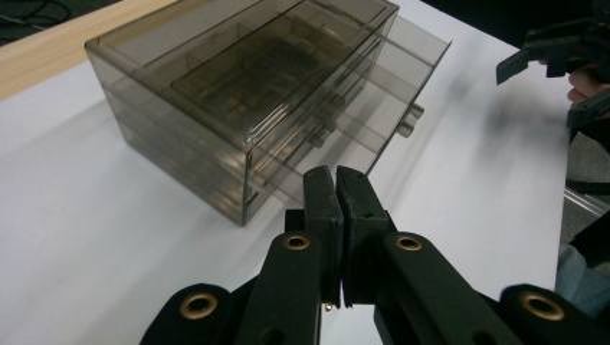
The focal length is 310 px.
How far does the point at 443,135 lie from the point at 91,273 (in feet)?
1.203

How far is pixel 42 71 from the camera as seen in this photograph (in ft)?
1.068

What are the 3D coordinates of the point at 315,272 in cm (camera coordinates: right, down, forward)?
(0.2, 2.0, 6.1)

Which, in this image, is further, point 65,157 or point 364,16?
point 364,16

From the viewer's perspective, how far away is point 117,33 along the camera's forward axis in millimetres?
204

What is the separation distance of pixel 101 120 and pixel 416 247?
0.310 metres

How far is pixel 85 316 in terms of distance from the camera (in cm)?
20.4

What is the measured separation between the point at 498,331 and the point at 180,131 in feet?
0.641

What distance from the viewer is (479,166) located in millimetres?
354

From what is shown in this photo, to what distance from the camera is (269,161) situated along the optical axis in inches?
7.10

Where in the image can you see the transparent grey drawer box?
[252, 92]

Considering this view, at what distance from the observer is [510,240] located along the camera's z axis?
1.004 feet

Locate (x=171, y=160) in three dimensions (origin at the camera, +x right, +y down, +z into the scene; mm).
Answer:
(-104, -10, 243)

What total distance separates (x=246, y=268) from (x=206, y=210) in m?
0.059

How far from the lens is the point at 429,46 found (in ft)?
0.984

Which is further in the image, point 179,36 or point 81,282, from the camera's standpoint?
point 179,36

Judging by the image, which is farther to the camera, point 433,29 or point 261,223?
point 433,29

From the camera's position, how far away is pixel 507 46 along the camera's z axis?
51.2 centimetres
